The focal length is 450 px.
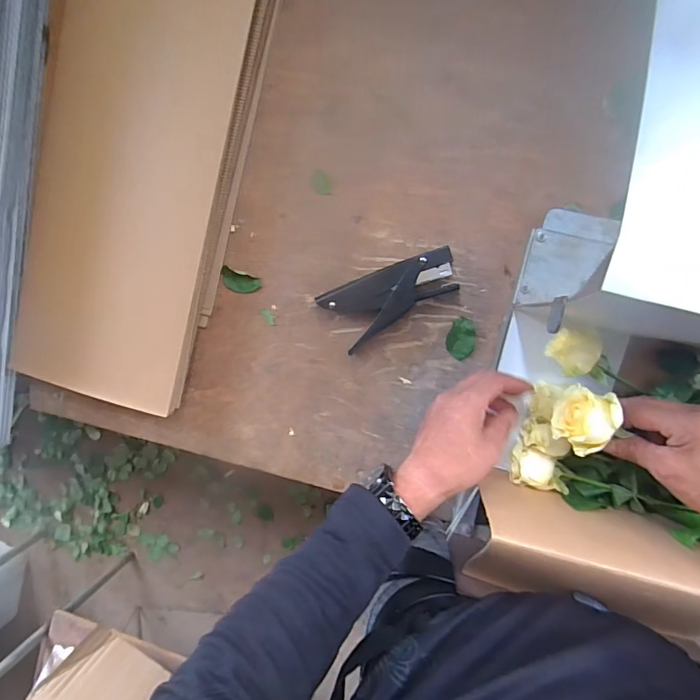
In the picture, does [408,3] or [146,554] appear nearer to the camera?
[408,3]

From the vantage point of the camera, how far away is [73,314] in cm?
55.3

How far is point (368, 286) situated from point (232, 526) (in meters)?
1.116

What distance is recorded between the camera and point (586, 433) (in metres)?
0.370

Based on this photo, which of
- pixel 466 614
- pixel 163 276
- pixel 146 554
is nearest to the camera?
pixel 466 614

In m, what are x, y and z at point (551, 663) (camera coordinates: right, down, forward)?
(0.121, 0.189, 0.267)

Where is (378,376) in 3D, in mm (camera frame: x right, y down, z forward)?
(34, 30, 520)

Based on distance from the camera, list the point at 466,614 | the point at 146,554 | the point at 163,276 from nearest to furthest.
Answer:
the point at 466,614 < the point at 163,276 < the point at 146,554

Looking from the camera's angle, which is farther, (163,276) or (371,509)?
(163,276)

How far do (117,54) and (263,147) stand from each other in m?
0.185

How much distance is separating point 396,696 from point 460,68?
55.6cm

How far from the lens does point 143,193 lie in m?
0.552

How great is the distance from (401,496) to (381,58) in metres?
0.447

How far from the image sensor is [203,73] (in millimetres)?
529

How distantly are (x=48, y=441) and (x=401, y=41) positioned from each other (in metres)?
1.483

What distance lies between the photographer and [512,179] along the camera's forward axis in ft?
1.546

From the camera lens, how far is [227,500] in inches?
53.34

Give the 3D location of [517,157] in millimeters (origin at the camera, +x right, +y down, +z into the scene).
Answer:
(176, -203, 467)

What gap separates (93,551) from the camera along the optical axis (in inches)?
56.42

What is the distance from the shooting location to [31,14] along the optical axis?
0.518m

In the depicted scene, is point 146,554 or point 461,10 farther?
point 146,554

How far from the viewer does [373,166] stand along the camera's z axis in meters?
0.494

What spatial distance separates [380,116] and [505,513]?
41.7 cm
